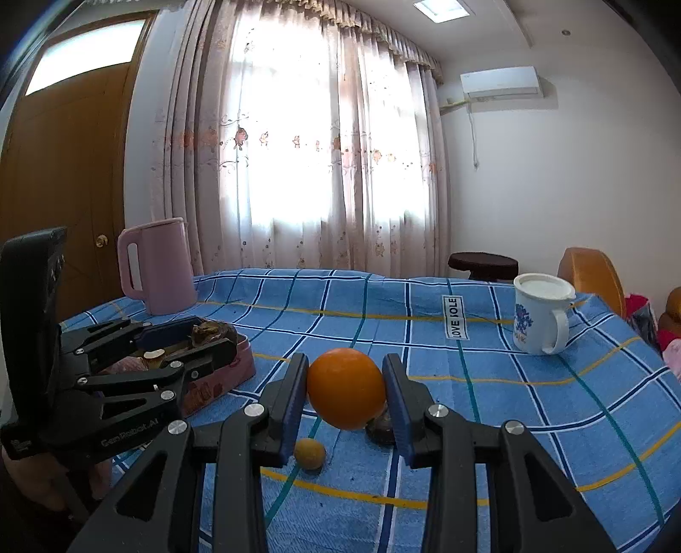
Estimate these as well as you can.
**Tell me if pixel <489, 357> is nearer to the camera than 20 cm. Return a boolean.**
false

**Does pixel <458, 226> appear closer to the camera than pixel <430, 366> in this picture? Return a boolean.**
false

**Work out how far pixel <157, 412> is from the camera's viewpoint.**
8.5 cm

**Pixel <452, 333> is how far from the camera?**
37.8 cm

